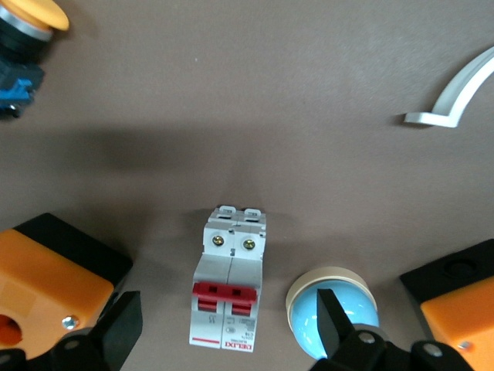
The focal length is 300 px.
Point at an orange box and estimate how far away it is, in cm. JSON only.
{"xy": [47, 287], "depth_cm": 17.1}
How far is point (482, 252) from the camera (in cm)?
20.0
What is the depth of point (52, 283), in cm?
17.5
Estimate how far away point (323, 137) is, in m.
0.19
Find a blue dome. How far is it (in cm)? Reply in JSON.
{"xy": [306, 318], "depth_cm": 19.4}
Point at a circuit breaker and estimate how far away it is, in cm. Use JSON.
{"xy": [229, 281], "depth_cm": 15.5}
